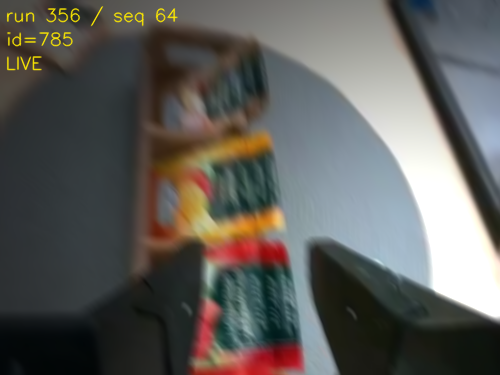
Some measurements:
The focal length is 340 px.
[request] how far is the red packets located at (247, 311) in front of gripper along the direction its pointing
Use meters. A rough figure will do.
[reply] 0.04 meters.
